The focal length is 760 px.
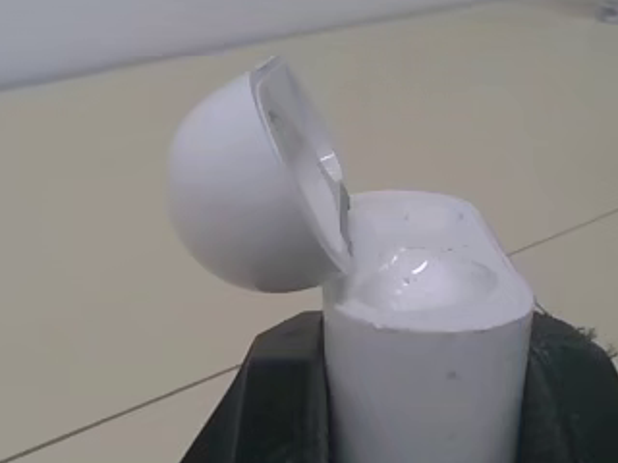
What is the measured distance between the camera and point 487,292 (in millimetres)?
73

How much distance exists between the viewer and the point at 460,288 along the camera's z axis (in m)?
0.073

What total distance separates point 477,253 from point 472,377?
15 millimetres

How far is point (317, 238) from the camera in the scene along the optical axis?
7.5cm

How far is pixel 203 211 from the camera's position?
0.075 metres

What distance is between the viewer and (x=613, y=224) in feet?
1.094

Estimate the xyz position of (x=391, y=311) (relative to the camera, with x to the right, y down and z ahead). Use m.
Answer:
(0.008, 0.008, 0.070)

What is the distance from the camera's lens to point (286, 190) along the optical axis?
73 millimetres

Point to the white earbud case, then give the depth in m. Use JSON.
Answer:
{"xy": [425, 390], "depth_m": 0.069}

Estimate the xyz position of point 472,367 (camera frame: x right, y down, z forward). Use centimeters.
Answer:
(1.5, 1.3, 6.9)

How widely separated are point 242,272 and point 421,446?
0.082 feet

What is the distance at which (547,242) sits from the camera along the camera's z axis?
0.322 metres

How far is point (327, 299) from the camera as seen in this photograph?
7.7 cm

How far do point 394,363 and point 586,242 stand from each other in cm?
27.5
